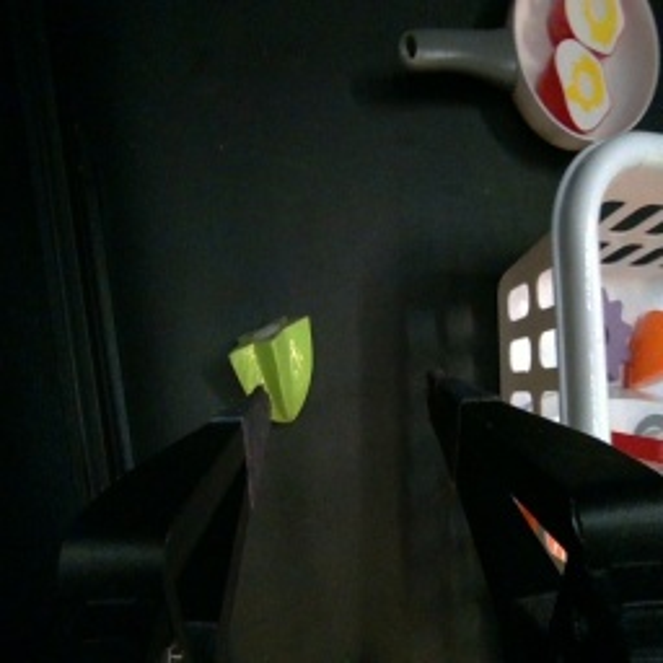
<question>Could you estimate how far the spot at pixel (x=216, y=617) is from the camera? Tell me briefly.</question>
<answer>Somewhere near 3.9 inches.</answer>
<question>Depth of the spot at pixel (x=407, y=638) from the viewer? Tell me briefly.</question>
<answer>Roughly 10.2 inches.</answer>
<question>How far away does the spot at pixel (x=405, y=143) sit from the point where this was shot? Tell me briefly.</question>
<answer>About 11.0 inches from the camera.</answer>
<question>what is distance of the spot at pixel (x=268, y=161) to the camera
Answer in a sentence.</question>
<answer>I'd say 10.5 inches.</answer>
<question>The spot at pixel (x=402, y=97) — depth? Tell me briefly.</question>
<answer>Depth: 11.1 inches.</answer>
<question>how far apart the spot at pixel (x=216, y=617) and the spot at pixel (x=405, y=143)
Tell me briefly.</question>
<answer>roughly 9.8 inches</answer>
<question>distance camera the spot at pixel (x=185, y=89)
Tell me briefly.</question>
<answer>Roughly 10.4 inches.</answer>
<question>what is distance of the spot at pixel (x=286, y=128) to the camera
Tell me briefly.</question>
<answer>10.6 inches, roughly.</answer>
